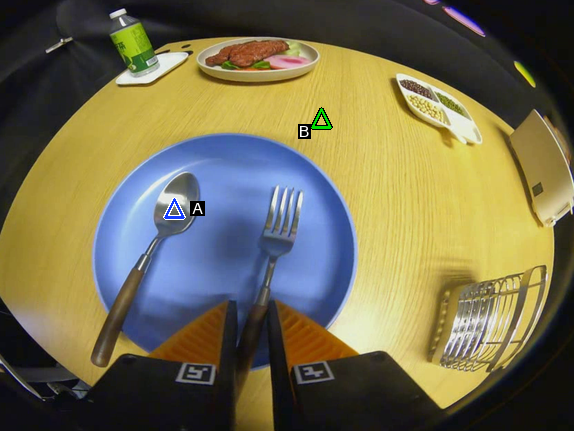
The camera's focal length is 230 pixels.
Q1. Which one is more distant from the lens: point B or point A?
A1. The more distant is point B.

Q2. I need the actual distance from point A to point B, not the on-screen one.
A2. roughly 196 millimeters

